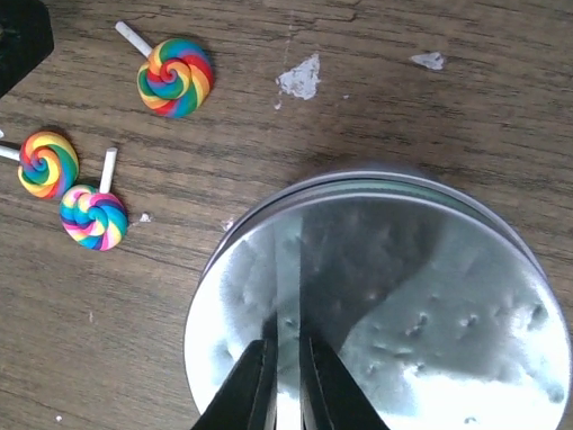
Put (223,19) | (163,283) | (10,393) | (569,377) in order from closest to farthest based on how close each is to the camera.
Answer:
(569,377) → (223,19) → (163,283) → (10,393)

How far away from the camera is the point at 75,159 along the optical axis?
0.167m

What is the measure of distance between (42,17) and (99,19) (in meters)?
0.028

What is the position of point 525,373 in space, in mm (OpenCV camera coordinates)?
(50, 33, 92)

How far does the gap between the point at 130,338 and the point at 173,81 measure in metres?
0.107

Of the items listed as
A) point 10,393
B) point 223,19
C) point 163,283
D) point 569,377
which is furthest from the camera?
point 10,393

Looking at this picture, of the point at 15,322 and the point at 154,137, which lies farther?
the point at 15,322

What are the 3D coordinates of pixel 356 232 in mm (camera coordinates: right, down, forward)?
(14, 4, 91)

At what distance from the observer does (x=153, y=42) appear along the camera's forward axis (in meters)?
0.155

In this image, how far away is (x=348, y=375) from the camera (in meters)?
0.076

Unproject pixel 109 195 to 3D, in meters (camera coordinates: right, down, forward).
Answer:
(-0.068, -0.008, 0.167)

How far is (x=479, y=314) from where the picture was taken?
0.299 ft

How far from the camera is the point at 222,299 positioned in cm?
10.2

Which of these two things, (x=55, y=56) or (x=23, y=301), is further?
(x=23, y=301)

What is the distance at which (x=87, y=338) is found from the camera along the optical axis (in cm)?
18.8

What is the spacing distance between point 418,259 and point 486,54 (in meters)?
0.087

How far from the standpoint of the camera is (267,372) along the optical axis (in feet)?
0.278

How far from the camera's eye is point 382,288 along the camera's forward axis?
9.4cm

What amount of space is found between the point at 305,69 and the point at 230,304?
8.7cm

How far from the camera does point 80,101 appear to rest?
164mm

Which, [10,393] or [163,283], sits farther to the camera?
[10,393]

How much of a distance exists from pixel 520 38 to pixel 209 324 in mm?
128

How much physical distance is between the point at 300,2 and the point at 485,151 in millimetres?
79
